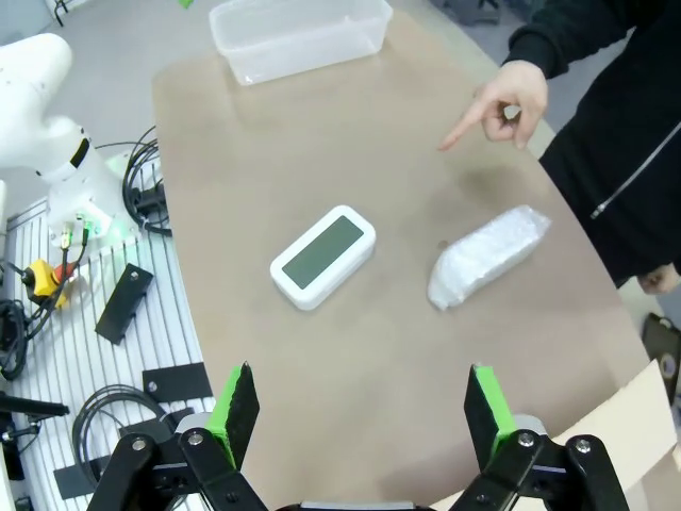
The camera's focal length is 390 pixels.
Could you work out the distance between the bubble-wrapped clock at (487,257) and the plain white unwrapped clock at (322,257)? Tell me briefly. Around 20 centimeters, point to point.
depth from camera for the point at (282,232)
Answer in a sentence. I'd estimate 54 centimeters.
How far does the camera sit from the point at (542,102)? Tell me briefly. 37 centimeters.
